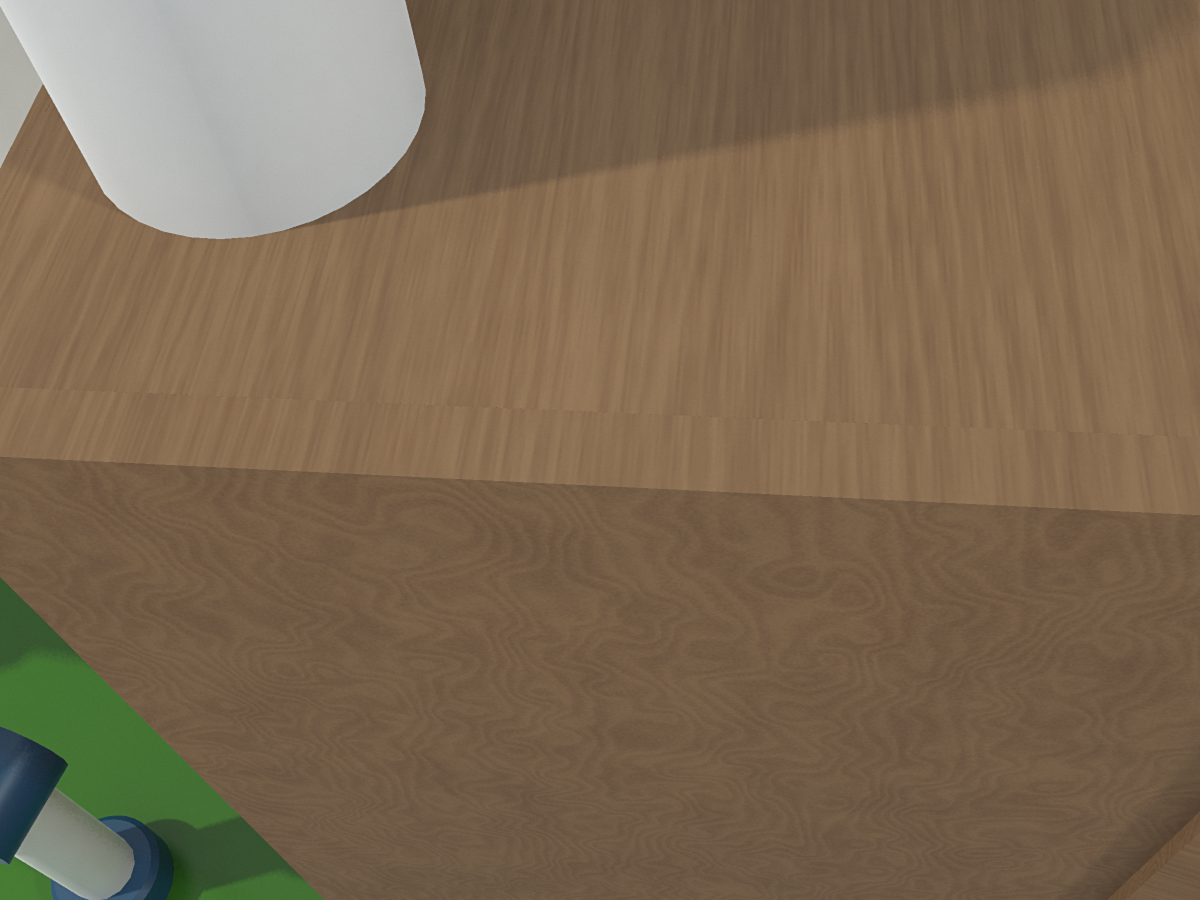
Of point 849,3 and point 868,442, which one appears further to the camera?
point 849,3

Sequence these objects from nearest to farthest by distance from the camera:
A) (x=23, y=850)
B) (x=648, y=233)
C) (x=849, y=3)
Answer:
(x=648, y=233) → (x=849, y=3) → (x=23, y=850)

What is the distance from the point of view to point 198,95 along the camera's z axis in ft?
0.743

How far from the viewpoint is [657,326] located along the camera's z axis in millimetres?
236

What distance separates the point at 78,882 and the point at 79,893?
1.00 inches

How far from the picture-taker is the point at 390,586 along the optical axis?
0.259m

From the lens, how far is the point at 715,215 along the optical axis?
251 millimetres

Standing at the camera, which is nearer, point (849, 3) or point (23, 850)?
point (849, 3)

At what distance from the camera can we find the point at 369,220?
0.257 m

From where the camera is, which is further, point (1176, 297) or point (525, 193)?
point (525, 193)

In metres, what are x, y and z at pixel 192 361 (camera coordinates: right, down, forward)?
(-0.078, -0.017, 0.240)

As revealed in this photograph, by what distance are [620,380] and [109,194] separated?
118 mm

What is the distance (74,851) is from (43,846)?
29 mm

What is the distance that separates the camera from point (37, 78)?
2.528 m

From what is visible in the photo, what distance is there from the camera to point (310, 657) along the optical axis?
0.295 metres

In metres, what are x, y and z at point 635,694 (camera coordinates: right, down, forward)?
(0.008, 0.057, 0.294)

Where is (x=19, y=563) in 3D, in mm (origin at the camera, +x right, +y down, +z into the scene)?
(-124, 24, 268)

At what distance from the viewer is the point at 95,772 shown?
88.6cm

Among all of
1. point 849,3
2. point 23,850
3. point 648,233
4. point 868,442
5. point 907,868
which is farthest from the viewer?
point 23,850

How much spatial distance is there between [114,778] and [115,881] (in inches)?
4.08

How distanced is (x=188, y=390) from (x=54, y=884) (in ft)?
2.293

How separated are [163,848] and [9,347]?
2.217 ft

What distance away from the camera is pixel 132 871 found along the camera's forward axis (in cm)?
81.0
